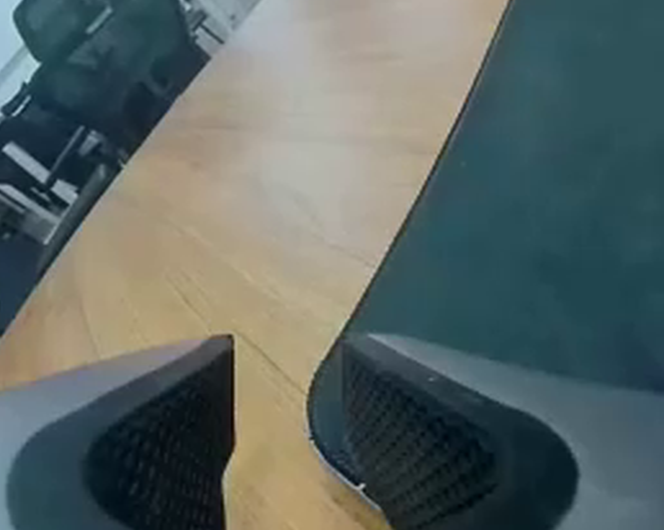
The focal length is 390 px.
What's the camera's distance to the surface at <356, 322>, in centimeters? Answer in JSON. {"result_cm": 18.1}
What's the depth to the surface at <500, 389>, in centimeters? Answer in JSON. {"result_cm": 8.0}
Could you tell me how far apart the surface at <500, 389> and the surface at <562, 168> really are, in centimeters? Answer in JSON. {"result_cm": 11.6}
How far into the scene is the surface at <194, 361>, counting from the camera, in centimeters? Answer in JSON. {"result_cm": 9.3}
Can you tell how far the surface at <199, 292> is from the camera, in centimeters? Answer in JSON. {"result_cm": 25.5}
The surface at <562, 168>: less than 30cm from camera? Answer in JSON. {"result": true}
